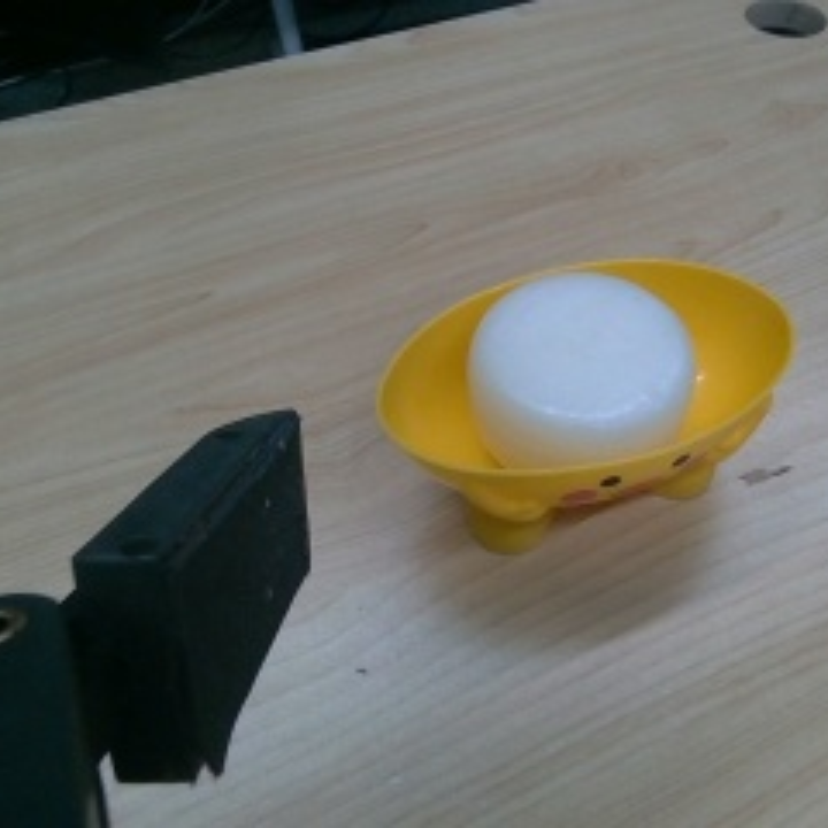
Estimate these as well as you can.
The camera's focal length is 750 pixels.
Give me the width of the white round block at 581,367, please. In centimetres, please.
approximately 6.3 cm
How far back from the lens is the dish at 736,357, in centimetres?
approximately 23.9 cm
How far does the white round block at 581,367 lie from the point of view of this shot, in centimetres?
approximately 20.6 cm
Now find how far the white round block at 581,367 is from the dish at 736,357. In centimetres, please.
approximately 6.3 cm
